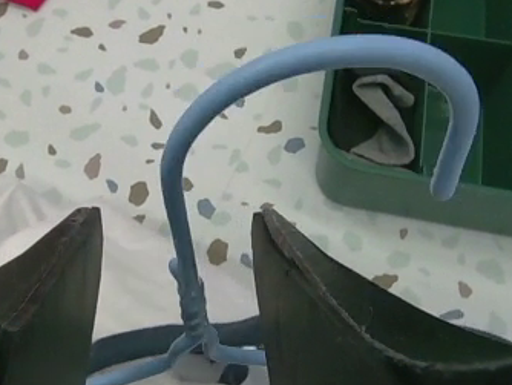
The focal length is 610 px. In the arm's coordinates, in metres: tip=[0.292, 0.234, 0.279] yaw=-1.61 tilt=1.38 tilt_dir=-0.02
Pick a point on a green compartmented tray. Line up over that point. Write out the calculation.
Green compartmented tray: at (468, 19)
Going straight down, the gripper lands at: (210, 381)
Offset right in the picture ≈ 0.213 m
Offset up in the picture ≈ 0.268 m
Picture right, in the arm's axes = (cos(yaw), sin(yaw)) = (cos(-1.61), sin(-1.61)) = (-0.039, -0.999)
Picture up, in the arm's axes = (-sin(yaw), cos(yaw)) = (0.999, -0.039)
Move = offset right × picture right + offset up × picture up = 0.213 × (-0.039, -0.999) + 0.268 × (0.999, -0.039) = (0.259, -0.223) m
Goal = tip + move = (0.292, 0.234) + (0.259, -0.223) = (0.551, 0.011) m
Length of the move = √(0.259² + (-0.223)²) = 0.342 m
Lined up before the move (within 0.02 m)? 0.342 ≥ 0.02, so no
